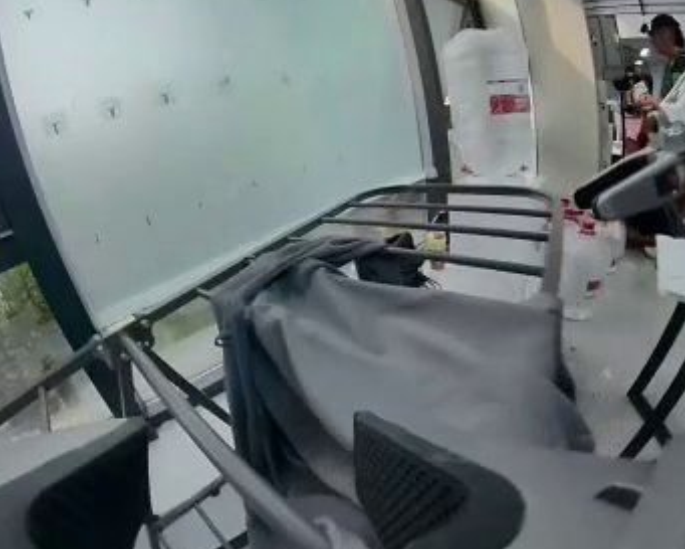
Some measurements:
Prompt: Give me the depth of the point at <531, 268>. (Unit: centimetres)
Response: 34.9

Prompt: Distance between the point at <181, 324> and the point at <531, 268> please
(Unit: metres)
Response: 0.910

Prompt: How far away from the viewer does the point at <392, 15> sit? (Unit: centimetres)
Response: 121.9

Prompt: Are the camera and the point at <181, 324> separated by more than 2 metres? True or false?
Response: False

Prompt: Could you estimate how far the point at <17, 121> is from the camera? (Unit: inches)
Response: 14.7

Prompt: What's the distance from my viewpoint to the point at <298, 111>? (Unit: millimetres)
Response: 959

